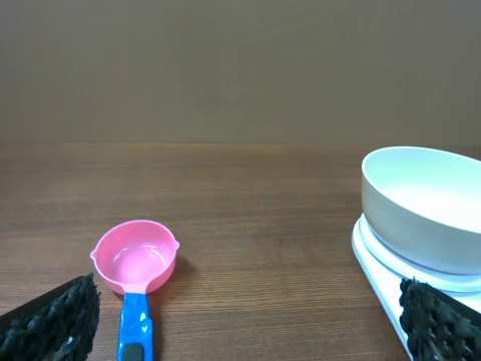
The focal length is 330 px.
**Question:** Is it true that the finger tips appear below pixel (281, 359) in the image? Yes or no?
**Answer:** No

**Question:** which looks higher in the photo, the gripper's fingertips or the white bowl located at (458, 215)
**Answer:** The white bowl located at (458, 215)

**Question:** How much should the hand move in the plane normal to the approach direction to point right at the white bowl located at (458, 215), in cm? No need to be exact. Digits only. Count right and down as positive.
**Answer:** [+23, +12]

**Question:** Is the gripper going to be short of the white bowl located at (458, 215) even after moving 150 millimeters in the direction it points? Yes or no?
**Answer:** Yes

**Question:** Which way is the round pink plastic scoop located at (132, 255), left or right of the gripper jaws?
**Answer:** left

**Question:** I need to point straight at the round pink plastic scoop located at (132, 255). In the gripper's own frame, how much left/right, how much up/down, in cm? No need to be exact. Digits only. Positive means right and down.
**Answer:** [-13, +14]

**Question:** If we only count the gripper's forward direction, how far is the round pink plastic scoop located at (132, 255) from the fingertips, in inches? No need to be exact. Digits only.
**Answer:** 8

